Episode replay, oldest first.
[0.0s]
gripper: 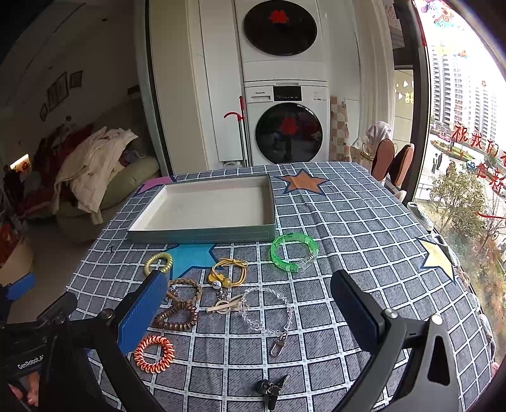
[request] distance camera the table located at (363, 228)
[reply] 32.3 cm
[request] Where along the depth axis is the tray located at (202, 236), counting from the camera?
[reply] 32.6 cm
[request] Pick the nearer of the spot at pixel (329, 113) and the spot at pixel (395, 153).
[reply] the spot at pixel (395, 153)
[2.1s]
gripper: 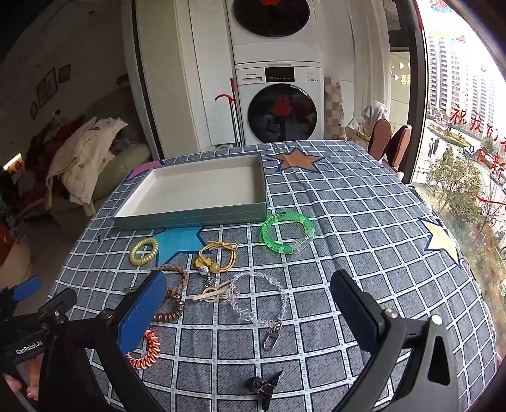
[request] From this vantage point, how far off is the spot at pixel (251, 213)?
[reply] 29.2 cm
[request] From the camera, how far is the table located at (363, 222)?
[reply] 27.5 cm
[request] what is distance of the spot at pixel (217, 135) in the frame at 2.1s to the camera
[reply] 138.9 cm
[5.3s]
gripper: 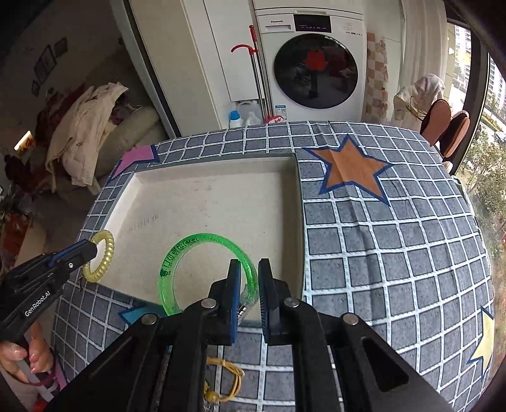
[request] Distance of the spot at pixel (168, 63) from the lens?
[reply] 66.3 cm
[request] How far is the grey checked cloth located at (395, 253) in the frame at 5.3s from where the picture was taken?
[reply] 17.6 cm
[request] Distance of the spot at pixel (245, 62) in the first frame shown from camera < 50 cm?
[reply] no
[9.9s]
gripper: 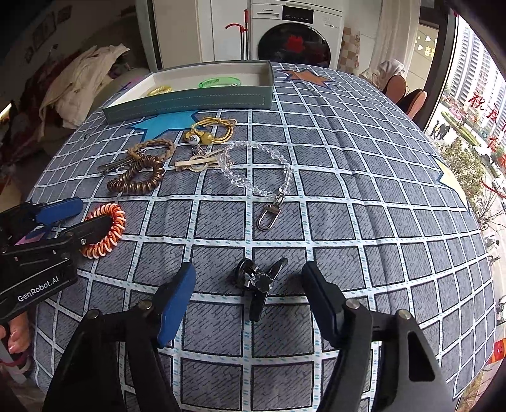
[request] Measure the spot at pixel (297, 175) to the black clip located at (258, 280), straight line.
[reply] 10.7 cm
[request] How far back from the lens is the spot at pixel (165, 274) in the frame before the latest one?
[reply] 12.7 cm
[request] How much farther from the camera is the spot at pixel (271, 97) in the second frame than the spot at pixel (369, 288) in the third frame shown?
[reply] 98.0 cm
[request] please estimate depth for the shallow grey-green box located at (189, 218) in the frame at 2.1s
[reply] 30.1 cm
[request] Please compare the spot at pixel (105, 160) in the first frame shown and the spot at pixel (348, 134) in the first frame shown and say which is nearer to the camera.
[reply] the spot at pixel (105, 160) in the first frame shown
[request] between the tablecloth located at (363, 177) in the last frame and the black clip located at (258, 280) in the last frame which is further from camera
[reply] the tablecloth
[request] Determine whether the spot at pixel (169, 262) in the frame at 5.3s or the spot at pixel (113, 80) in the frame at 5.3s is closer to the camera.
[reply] the spot at pixel (169, 262) in the frame at 5.3s
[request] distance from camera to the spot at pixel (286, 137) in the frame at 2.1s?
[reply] 131.6 cm
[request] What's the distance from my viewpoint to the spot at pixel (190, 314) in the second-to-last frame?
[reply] 6.6 cm
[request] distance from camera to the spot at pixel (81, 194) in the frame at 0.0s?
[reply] 84.2 cm
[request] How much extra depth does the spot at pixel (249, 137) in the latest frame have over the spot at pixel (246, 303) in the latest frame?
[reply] 9.3 cm
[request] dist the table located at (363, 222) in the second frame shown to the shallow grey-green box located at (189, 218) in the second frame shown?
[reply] 28.1 cm
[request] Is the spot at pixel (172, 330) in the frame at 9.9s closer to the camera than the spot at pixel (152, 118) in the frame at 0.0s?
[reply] yes
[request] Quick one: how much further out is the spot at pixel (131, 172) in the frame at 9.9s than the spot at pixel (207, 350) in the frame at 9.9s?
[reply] 7.2 cm
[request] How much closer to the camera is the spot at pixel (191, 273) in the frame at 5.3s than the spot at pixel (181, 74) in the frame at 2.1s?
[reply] 62.0 cm
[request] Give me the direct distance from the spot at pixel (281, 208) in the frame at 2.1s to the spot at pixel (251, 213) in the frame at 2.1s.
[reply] 6.2 cm
